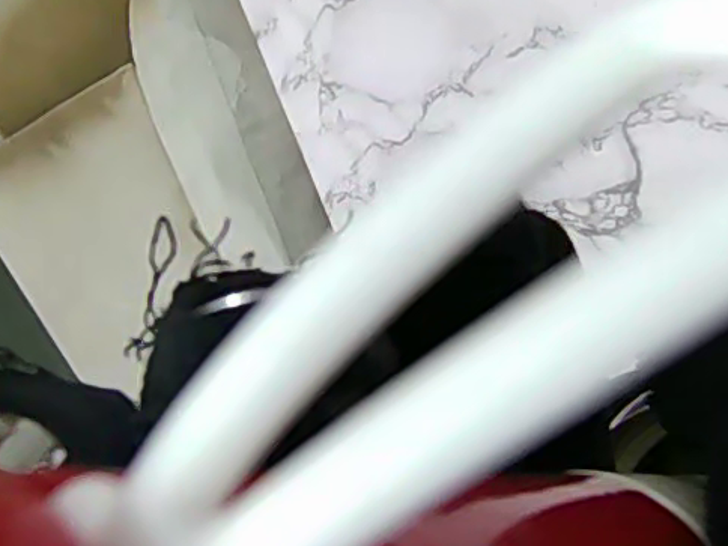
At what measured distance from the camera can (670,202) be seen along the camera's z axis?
12.71 inches

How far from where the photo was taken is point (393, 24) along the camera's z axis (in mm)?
377

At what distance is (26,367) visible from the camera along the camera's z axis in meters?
0.613

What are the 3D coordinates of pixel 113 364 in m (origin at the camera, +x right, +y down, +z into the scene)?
(-0.204, 0.075, 0.667)

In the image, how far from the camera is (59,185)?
57.6 centimetres

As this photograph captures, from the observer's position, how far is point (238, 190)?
0.659 metres

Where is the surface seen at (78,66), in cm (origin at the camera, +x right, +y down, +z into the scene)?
(-19.5, -14.0, 55.9)

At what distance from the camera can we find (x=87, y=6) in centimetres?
54.8

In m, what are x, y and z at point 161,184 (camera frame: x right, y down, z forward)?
(-0.157, -0.068, 0.636)

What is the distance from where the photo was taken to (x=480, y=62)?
13.86 inches

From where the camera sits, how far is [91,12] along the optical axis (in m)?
0.551

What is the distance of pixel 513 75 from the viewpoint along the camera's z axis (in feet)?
1.129
